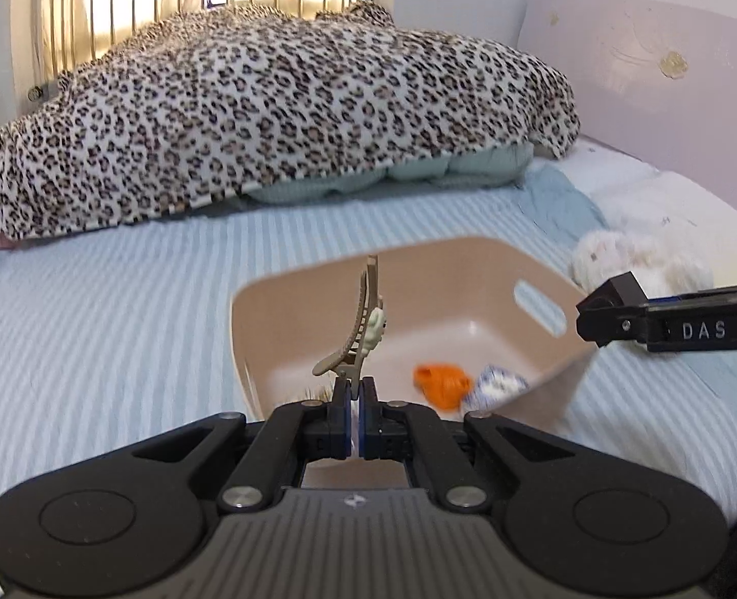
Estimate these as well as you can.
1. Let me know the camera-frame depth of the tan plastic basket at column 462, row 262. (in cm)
41.1 cm
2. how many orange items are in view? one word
One
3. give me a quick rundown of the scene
A black gripper holds a tan clip-like item over a tan plastic bin sitting on a bed with blue and white striped sheets. Inside the bin are an orange item and a blue and white patterned one. A leopard-print blanket is bunched up at the back, near a bright window.
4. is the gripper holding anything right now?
Yes, a tan clip-like item
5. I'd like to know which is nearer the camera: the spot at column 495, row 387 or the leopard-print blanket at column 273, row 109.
the spot at column 495, row 387
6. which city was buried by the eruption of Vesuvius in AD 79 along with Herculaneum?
Pompeii
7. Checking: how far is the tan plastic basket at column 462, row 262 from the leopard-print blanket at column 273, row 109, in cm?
42.9 cm
